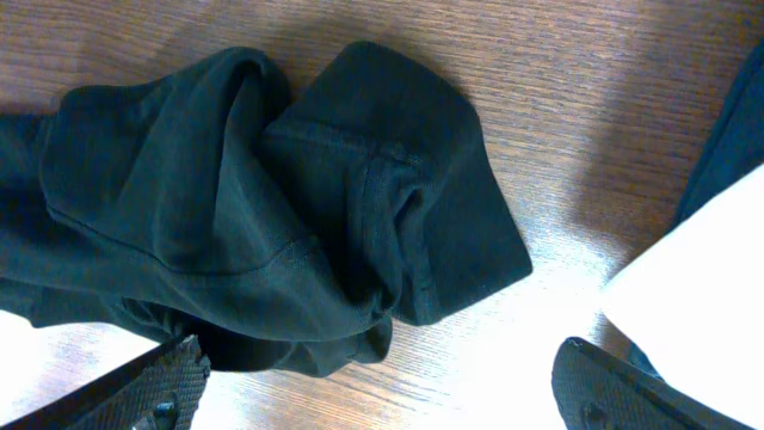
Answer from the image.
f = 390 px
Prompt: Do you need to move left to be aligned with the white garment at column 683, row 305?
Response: No

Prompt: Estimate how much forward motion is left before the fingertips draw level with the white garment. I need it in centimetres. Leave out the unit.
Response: 5.1

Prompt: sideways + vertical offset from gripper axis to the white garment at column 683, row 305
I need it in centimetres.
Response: right 11.9, then down 2.4

